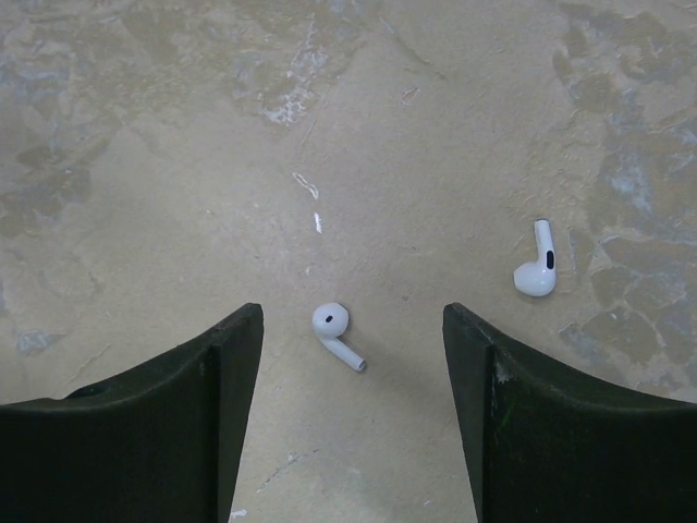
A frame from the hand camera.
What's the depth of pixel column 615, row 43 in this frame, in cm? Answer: 18.9 centimeters.
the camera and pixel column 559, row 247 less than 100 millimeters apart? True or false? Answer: False.
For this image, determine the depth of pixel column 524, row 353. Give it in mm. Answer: 97 millimeters.
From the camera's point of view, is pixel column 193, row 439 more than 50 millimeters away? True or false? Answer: True.
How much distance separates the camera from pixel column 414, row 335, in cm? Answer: 19.2 centimeters.
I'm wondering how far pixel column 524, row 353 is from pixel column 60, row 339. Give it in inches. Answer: 8.8 inches.
